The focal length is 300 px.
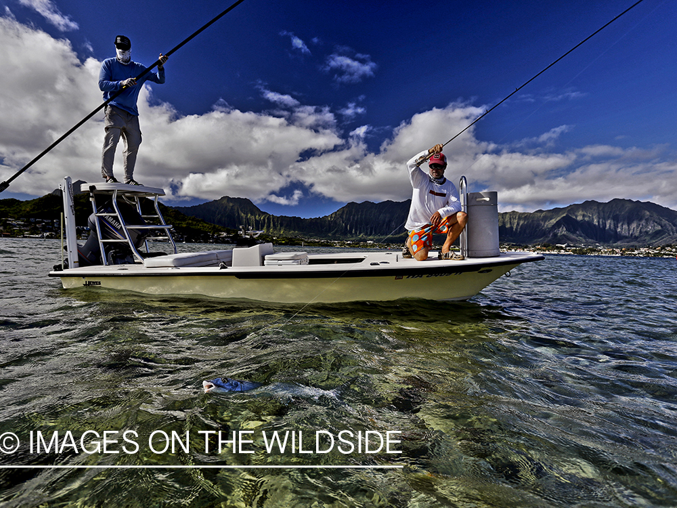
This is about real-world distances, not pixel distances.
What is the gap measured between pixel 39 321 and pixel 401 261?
21.1ft

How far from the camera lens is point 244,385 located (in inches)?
103

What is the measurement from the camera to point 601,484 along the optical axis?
5.72 ft

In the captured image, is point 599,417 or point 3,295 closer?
point 599,417

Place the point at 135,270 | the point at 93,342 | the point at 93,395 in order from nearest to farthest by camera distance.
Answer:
1. the point at 93,395
2. the point at 93,342
3. the point at 135,270

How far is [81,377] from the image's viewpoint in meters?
2.74

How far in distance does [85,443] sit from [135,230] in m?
7.56

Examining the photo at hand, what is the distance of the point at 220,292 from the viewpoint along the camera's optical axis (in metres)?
6.19

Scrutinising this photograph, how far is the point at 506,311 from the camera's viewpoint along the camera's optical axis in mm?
6344

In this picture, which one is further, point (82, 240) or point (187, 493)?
point (82, 240)

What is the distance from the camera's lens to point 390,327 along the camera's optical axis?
478 centimetres

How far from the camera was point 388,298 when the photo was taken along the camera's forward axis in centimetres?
592

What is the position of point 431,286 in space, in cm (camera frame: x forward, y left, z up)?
(591, -178, -64)

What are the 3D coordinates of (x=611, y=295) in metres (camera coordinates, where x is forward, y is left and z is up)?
(8.60, -7.47, -1.16)

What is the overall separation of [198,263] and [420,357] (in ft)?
18.4

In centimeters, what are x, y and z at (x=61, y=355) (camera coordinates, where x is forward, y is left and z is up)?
(331, 317, -116)

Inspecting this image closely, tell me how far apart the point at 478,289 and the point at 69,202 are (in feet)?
31.9

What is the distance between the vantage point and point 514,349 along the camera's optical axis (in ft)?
13.2

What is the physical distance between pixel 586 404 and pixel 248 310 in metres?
4.84

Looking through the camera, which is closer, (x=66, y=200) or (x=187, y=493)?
(x=187, y=493)

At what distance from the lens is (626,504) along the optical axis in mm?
1598

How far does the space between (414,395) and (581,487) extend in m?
1.15

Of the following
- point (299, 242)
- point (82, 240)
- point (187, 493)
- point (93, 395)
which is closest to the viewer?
point (187, 493)
